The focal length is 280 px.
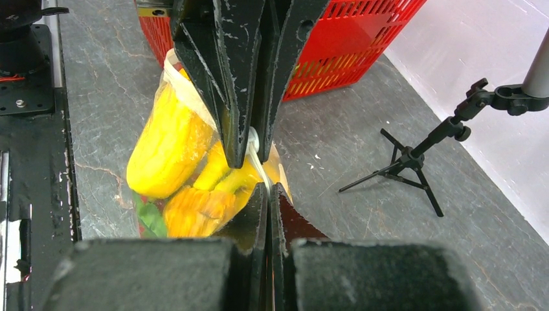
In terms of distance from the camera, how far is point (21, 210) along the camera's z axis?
1.054 feet

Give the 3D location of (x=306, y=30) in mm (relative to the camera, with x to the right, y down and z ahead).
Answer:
(14, -54, 120)

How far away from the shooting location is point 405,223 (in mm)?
449

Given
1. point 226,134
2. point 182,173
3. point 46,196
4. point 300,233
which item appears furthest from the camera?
point 46,196

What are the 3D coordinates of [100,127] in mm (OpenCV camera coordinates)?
(-252, -42, 407)

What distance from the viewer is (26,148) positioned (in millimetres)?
362

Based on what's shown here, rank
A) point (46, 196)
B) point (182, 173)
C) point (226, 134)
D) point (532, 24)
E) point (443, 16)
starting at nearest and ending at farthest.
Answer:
point (226, 134)
point (182, 173)
point (46, 196)
point (532, 24)
point (443, 16)

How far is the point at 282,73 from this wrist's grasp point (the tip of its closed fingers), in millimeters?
59

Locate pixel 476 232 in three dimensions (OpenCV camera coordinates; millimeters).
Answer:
(350, 130, 477)

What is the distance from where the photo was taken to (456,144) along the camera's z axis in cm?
59.6

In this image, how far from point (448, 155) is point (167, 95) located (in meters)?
0.578

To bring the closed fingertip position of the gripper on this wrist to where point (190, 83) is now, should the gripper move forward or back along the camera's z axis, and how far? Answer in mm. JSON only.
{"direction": "forward", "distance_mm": 21}

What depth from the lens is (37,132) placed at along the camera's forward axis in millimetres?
377

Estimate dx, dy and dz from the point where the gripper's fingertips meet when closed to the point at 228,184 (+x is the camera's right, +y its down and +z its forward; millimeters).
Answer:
(-28, 2, 39)

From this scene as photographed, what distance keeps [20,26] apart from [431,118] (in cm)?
73.6

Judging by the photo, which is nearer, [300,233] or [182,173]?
[300,233]

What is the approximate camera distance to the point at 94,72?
0.459 meters

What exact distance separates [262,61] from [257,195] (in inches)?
2.36

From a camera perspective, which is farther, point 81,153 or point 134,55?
point 134,55

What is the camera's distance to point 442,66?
63.1cm

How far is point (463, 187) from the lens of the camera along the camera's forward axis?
1.739 ft

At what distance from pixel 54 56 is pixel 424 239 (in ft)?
2.198

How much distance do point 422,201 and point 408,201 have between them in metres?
0.030

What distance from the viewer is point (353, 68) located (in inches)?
21.03

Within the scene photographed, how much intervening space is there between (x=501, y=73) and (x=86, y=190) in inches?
28.88

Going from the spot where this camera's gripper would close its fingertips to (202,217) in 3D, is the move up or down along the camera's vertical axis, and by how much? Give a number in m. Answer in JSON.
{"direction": "down", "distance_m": 0.024}

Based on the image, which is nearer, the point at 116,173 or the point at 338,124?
the point at 116,173
